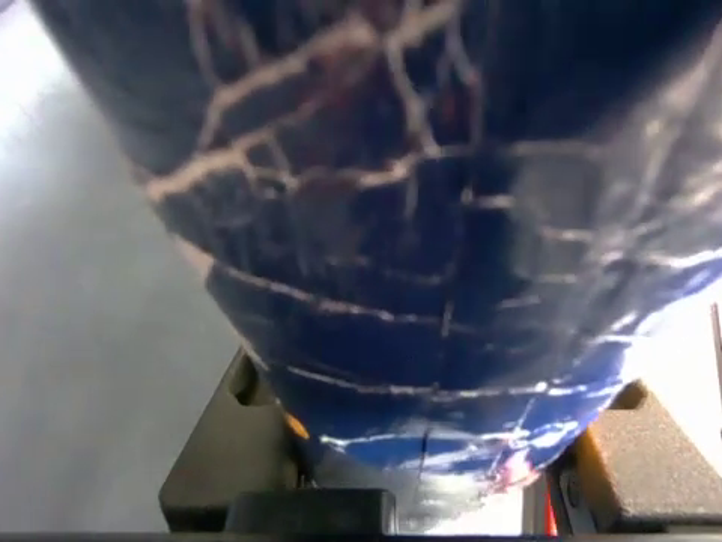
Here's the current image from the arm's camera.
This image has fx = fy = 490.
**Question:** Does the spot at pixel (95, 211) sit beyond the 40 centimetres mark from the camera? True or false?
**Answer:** False.

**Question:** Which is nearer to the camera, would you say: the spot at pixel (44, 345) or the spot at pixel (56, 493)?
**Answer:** The spot at pixel (56, 493).

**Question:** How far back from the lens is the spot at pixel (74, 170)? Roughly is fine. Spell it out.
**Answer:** Twenty centimetres.

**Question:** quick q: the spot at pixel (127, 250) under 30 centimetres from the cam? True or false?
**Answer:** True.

